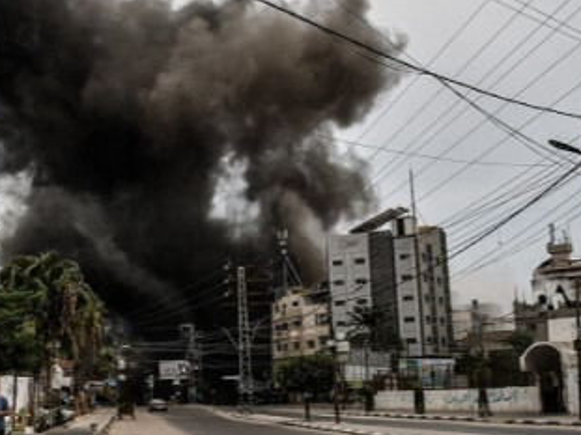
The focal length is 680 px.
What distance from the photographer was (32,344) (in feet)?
77.5

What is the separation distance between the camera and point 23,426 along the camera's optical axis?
29.0 meters

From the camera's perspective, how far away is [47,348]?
120 feet

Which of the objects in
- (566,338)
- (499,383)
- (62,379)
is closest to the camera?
(62,379)

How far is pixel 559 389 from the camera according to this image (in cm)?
4373

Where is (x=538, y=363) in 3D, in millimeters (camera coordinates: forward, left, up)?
(44562, -15699, -9272)

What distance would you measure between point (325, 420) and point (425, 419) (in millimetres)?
5918

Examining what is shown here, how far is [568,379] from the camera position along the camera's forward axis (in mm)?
41443

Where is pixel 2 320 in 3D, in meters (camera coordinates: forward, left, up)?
(18.82, 8.18, -2.93)

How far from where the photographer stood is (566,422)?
3280 centimetres

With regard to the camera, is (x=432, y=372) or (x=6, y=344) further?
(x=432, y=372)

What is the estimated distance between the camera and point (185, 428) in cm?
3538

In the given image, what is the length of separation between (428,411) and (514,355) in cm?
3151

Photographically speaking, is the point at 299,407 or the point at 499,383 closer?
the point at 499,383

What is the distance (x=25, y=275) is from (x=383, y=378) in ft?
137

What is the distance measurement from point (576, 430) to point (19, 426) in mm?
23696

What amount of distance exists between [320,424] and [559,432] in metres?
13.7

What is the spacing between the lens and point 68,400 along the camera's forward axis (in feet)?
197

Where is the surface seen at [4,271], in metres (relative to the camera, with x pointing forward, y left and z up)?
(39.22, 16.95, -3.22)

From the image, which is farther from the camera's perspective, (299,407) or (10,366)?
(299,407)

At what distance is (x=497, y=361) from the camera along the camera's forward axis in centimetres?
7465

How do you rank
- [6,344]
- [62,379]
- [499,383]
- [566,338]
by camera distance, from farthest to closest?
[566,338]
[499,383]
[62,379]
[6,344]

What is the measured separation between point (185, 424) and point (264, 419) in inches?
374
